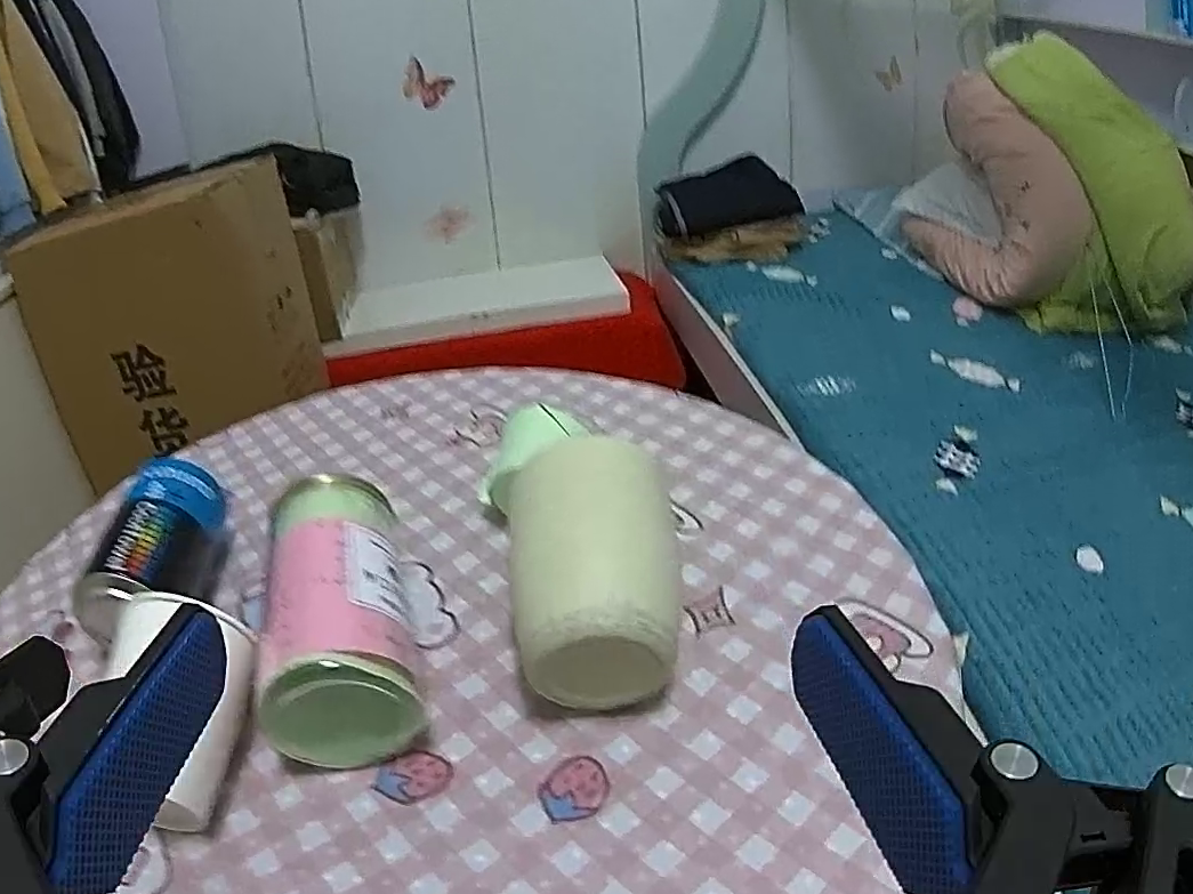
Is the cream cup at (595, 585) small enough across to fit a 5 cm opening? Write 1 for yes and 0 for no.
0

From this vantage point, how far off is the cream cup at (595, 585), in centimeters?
25.6

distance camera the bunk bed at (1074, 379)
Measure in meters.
0.898

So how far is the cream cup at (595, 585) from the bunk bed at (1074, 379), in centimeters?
113.9

